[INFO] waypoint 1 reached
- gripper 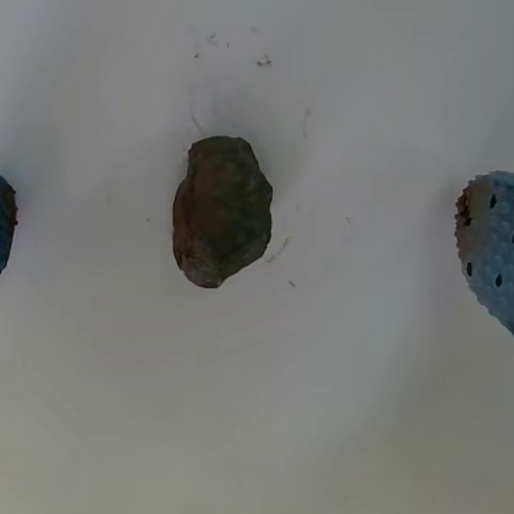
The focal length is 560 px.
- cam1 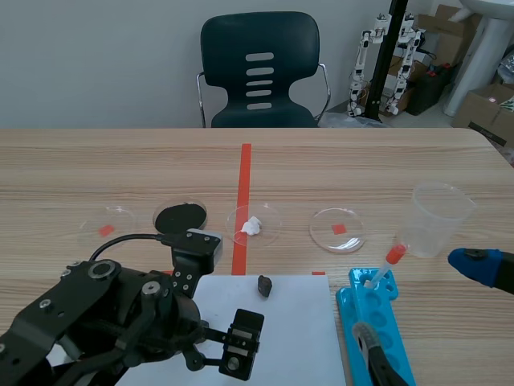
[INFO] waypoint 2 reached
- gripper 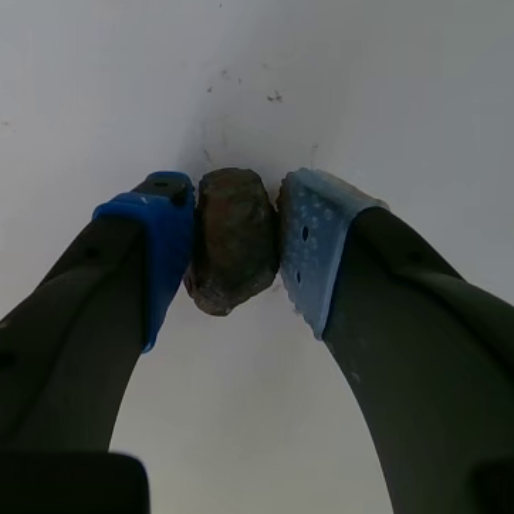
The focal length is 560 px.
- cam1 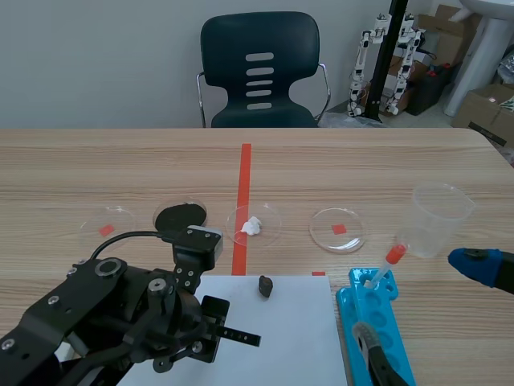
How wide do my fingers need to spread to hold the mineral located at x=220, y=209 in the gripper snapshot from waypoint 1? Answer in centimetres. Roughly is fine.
Roughly 2 centimeters.
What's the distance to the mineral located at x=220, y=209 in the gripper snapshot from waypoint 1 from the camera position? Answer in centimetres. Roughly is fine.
Roughly 10 centimeters.
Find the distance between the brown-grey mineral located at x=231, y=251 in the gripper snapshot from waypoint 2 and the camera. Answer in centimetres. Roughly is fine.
Roughly 12 centimeters.
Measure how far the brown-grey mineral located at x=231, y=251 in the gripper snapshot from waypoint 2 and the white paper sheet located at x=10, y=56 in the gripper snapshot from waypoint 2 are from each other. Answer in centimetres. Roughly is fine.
Roughly 6 centimeters.
